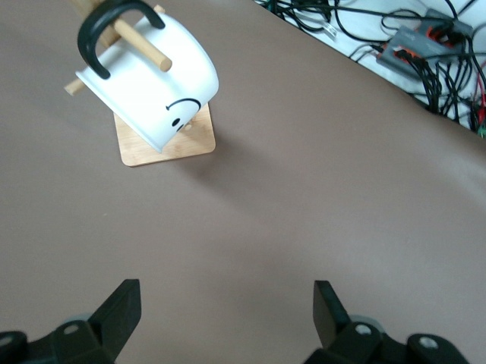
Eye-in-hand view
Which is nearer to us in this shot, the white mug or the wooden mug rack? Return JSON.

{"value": "white mug"}

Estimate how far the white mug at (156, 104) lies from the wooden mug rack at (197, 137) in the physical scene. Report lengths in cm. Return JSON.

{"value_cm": 27.6}

